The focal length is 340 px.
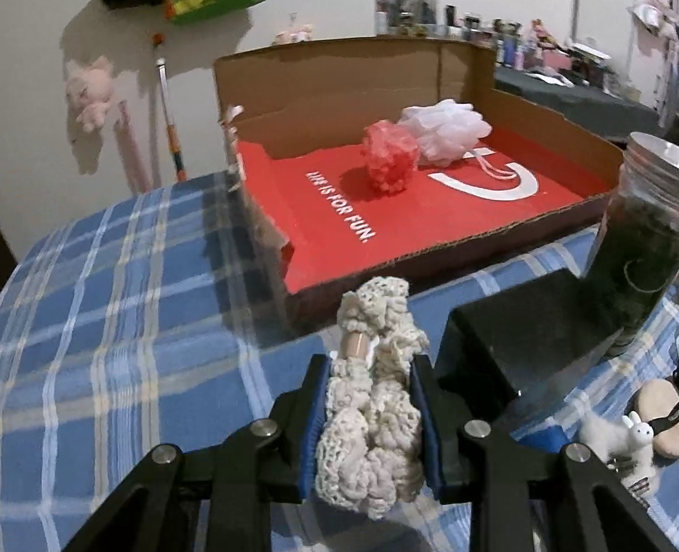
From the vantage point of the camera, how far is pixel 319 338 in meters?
0.18

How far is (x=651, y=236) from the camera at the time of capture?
110 mm

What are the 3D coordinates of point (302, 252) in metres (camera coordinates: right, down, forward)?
(-0.025, -0.015, 0.221)

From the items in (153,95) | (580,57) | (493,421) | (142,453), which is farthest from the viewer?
(580,57)

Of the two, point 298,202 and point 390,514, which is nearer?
point 390,514

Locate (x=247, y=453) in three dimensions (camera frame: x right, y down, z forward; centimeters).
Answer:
(-2.2, 4.0, 6.8)

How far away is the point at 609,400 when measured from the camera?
0.448 ft

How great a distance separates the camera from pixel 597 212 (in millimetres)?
246

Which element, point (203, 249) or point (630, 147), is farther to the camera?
point (203, 249)

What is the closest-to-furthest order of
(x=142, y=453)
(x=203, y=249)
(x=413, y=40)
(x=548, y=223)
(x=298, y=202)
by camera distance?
(x=142, y=453), (x=548, y=223), (x=203, y=249), (x=298, y=202), (x=413, y=40)

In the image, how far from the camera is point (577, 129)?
28.7 cm

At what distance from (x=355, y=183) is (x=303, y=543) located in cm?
29.7

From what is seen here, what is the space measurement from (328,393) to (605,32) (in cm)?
223.0

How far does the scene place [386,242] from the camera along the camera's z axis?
0.823 ft

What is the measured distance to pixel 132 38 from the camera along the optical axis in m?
0.79

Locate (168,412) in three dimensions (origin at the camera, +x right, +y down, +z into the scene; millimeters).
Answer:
(-94, 73, 157)

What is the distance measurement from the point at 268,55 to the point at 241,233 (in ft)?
0.67

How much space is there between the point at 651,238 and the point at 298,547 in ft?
0.70

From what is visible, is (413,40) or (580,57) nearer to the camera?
(413,40)

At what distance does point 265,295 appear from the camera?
0.720 ft

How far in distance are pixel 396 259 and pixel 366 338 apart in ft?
0.24

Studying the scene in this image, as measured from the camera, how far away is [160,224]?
0.31 m

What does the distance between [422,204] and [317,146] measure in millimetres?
176
